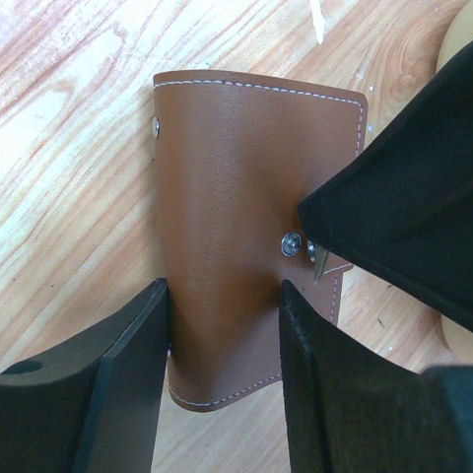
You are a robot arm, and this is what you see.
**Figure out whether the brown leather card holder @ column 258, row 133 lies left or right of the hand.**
right

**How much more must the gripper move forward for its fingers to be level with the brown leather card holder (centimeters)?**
2.5 centimetres

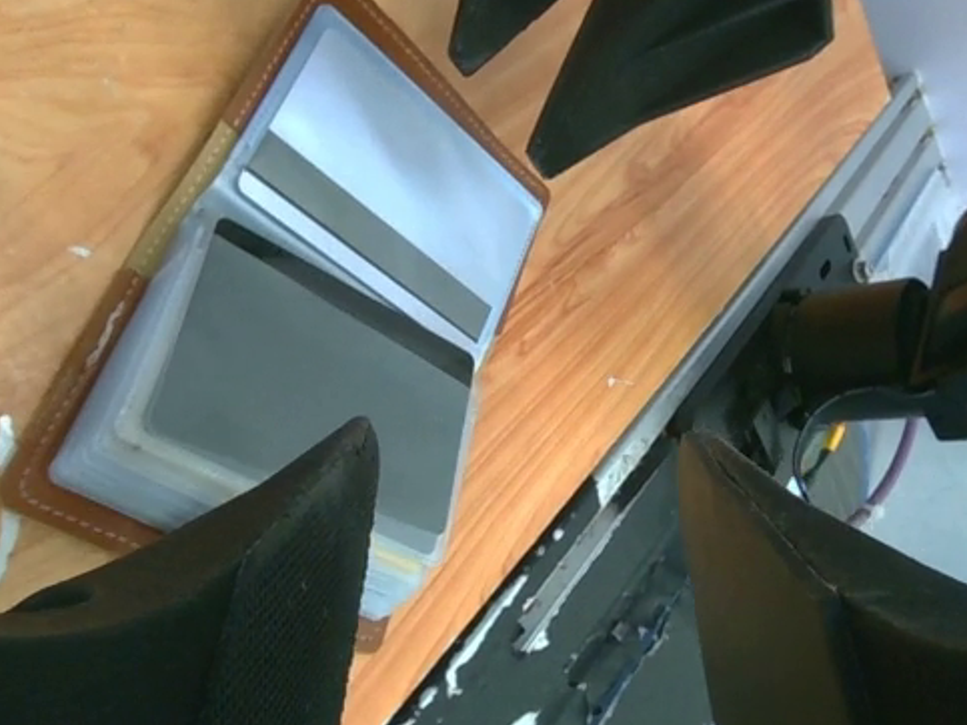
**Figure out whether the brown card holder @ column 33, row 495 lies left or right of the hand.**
left

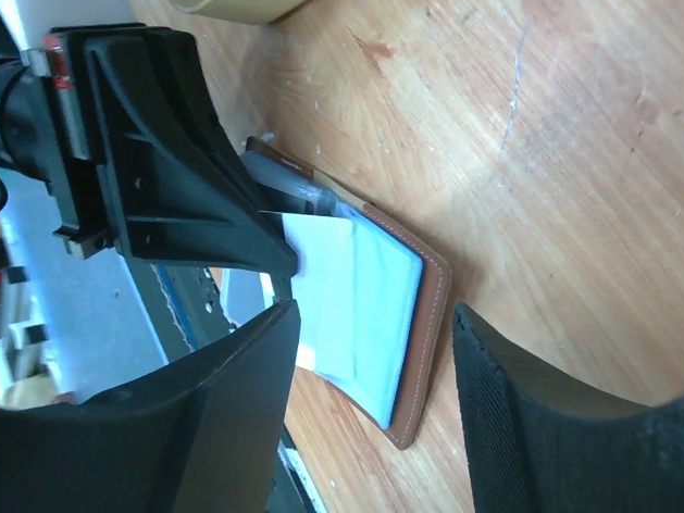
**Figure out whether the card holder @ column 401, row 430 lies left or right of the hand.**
right

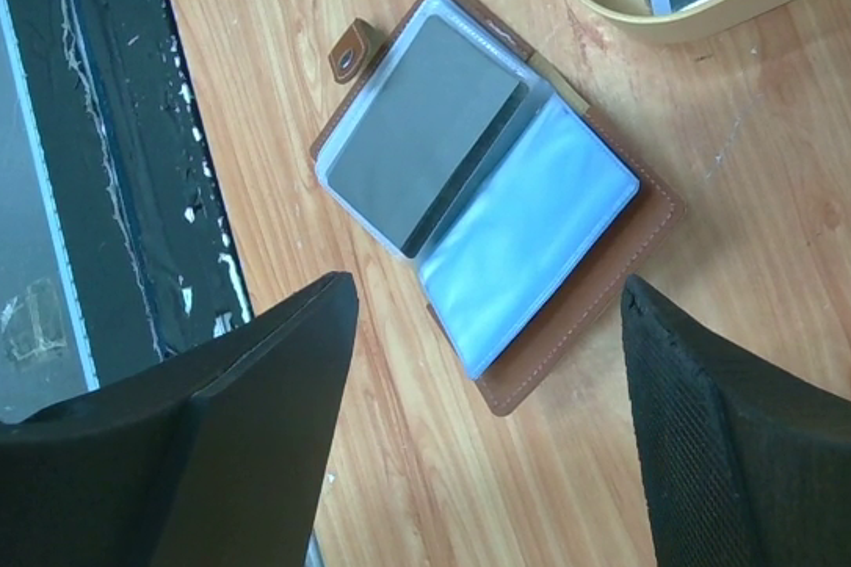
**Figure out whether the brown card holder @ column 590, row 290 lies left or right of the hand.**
right

